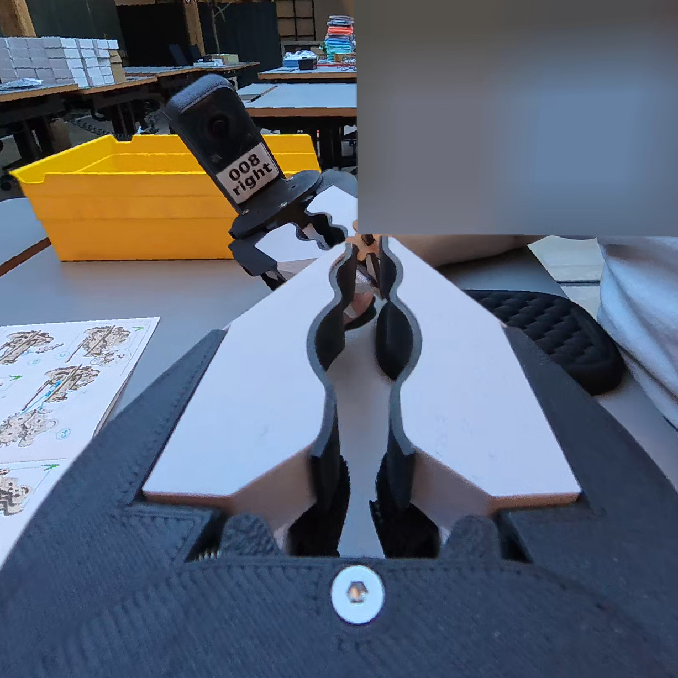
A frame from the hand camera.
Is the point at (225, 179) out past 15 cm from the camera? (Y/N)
Y

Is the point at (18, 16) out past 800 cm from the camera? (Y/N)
N

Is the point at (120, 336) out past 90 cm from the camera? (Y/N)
N

